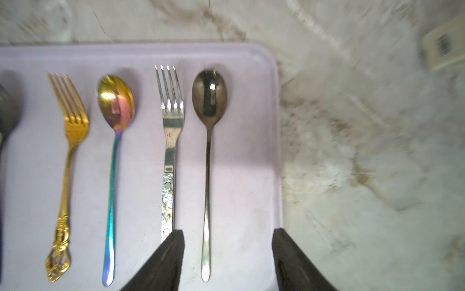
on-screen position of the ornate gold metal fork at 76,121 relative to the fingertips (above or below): above
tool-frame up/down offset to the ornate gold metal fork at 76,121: 2.8 centimetres up
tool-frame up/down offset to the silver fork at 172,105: 4.2 centimetres up
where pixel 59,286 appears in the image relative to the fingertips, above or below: below
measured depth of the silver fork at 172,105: 18.7 centimetres
